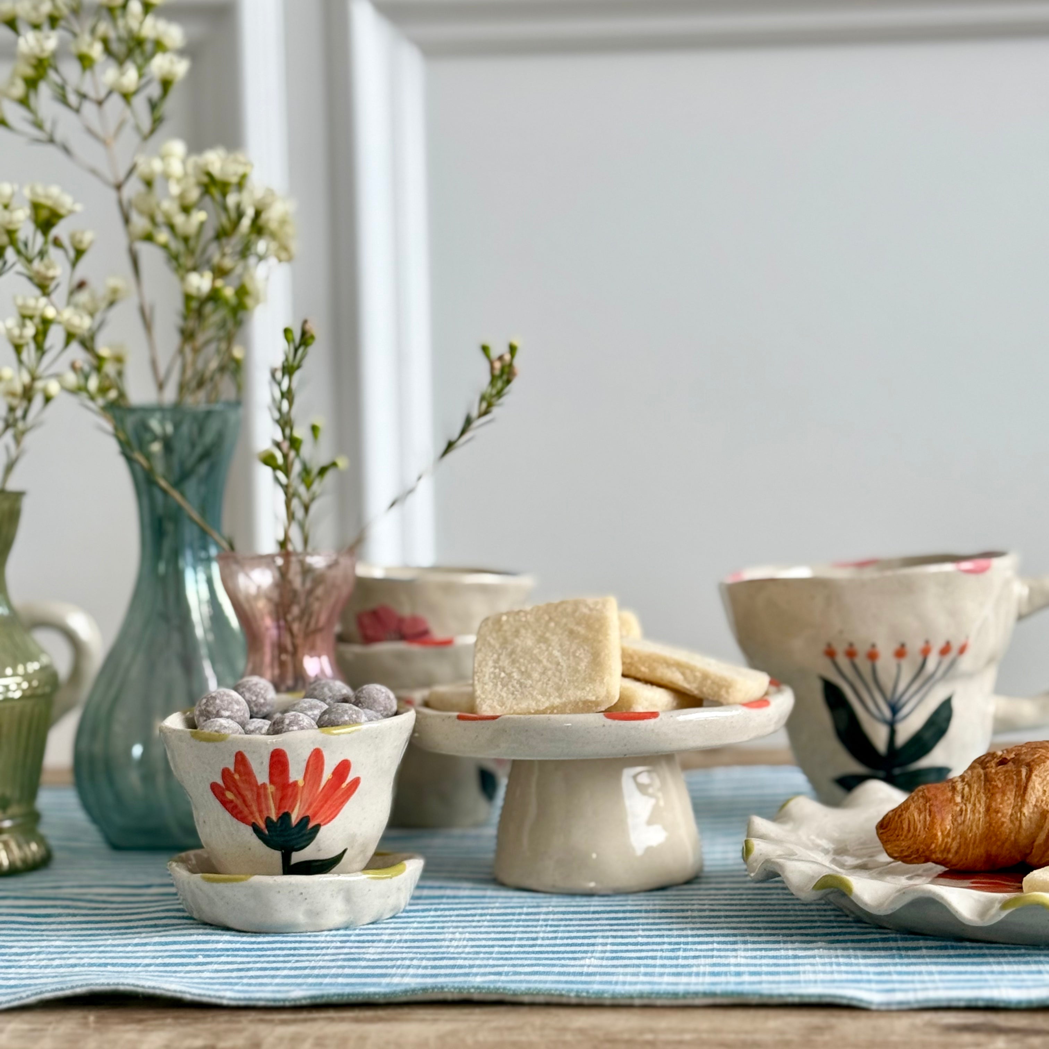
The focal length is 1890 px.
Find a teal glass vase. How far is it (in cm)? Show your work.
Location: (162, 631)
Endpoints: (127, 845), (196, 408)
Span in the image = √((196 − 127)² + (845 − 408)²) = 442 px
Actual span ≈ 17.5 cm
Distance from the camera = focal length × actual span ÷ span in the image = 1890 × 17.5 ÷ 442 = 74.8 cm
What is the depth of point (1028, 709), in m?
0.769
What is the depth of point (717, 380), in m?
0.947
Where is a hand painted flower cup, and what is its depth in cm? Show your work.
Location: (289, 792)
Endpoints: (186, 792), (391, 792)
Span in the image = 391 − 186 = 205 px
Actual span ≈ 6.8 cm
Distance from the camera = focal length × actual span ÷ span in the image = 1890 × 6.8 ÷ 205 = 62.7 cm
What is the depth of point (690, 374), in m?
0.947
